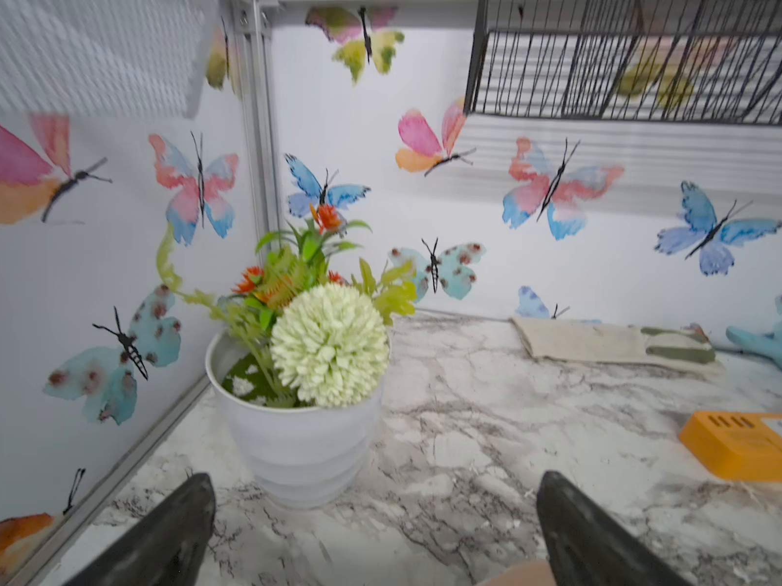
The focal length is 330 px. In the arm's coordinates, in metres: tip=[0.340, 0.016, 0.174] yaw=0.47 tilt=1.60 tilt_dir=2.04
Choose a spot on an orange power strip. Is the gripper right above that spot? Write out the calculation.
Orange power strip: pixel (748, 446)
Where the gripper would land: below the picture
Gap right in the picture ≈ 0.336 m
Gap up in the picture ≈ 0.141 m
Picture right, in the arm's axes = (cos(yaw), sin(yaw)) = (cos(0.47), sin(0.47)) = (0.892, 0.453)
Picture up, in the arm's axes = (-sin(yaw), cos(yaw)) = (-0.453, 0.892)
Move = gap right · picture right + gap up · picture up = 0.336 · (0.892, 0.453) + 0.141 · (-0.453, 0.892) = (0.236, 0.278) m
Target = tip + move = (0.340, 0.016) + (0.236, 0.278) = (0.576, 0.294) m
Distance to move = √(0.236² + 0.278²) = 0.365 m
Lined up (within 0.02 m)? 0.365 ≥ 0.02, so no
